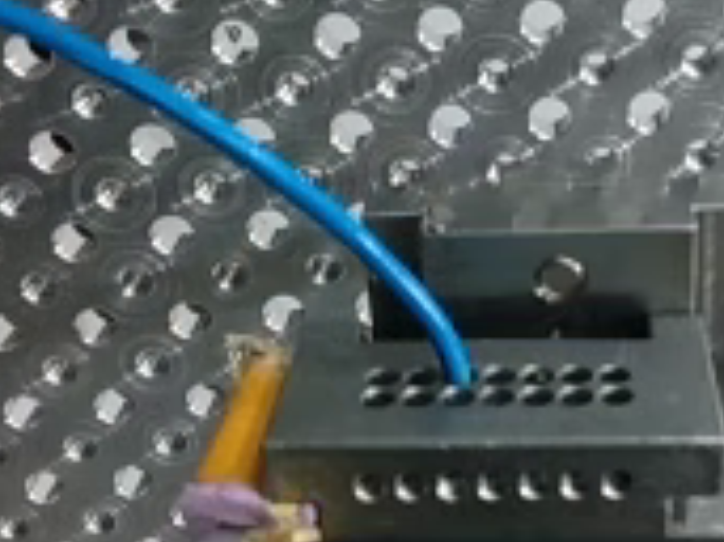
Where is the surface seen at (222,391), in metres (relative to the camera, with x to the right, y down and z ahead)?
(-0.029, 0.025, 0.278)

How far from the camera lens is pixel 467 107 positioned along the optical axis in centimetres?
24.4

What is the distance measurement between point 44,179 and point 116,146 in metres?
0.02

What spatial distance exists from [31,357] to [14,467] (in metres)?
0.03

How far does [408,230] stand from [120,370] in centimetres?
16.0

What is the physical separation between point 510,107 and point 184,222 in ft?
0.23

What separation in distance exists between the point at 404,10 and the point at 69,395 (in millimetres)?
111

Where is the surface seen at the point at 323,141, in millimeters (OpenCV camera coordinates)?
(-7, -25, 250)

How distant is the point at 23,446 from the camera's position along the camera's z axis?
0.29 meters

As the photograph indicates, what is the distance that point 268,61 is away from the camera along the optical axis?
0.24 metres

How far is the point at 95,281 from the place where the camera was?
27.0 cm

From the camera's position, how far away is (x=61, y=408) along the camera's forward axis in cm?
28.4

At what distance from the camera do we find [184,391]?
0.28m

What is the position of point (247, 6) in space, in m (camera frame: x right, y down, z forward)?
(-0.021, -0.049, 0.240)

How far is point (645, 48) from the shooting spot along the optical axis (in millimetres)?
233

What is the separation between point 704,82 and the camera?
235mm

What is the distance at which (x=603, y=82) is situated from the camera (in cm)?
23.7

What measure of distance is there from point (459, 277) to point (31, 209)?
158mm
